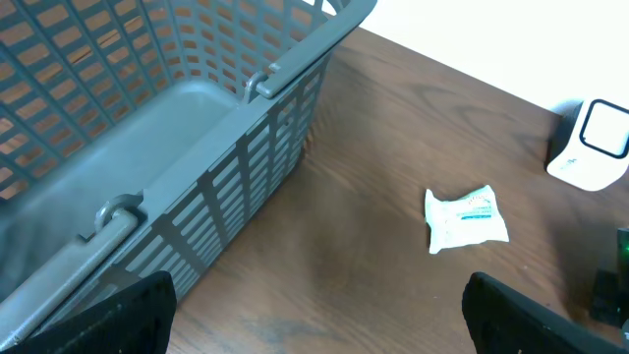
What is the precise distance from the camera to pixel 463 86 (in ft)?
1.971

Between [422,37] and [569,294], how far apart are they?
487 mm

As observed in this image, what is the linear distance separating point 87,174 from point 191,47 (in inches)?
8.71

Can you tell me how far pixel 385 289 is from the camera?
408 mm

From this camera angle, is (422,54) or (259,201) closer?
(259,201)

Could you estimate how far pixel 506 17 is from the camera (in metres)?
0.519

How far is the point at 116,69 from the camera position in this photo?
1.301ft

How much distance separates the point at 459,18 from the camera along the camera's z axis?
55.4cm

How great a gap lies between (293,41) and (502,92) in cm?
45.8

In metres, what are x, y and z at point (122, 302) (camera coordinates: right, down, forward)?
(-0.045, 0.029, 0.073)

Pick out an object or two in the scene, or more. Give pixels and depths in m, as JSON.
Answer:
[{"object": "basket", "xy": [197, 117], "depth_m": 0.479}]

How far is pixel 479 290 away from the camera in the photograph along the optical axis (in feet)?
0.286

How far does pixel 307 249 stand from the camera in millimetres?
422

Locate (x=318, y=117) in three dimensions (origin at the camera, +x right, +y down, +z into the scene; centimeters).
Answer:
(0.3, -9.9, 52.7)

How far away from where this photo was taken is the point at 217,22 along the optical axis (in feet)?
1.298

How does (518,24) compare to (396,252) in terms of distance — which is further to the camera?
(518,24)

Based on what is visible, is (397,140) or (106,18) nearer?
(106,18)

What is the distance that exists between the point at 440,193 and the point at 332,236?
0.183 meters
